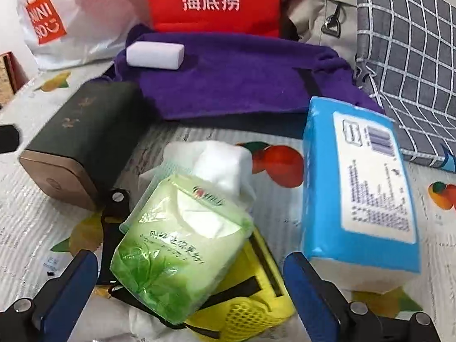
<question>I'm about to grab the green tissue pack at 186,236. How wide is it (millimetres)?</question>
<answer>About 58 mm</answer>
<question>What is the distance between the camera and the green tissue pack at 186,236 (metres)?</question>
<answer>About 0.13 m</answer>
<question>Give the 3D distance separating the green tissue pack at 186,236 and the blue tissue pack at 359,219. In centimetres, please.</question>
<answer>About 11 cm</answer>
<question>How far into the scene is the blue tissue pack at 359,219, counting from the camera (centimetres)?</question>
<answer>About 13 cm</answer>
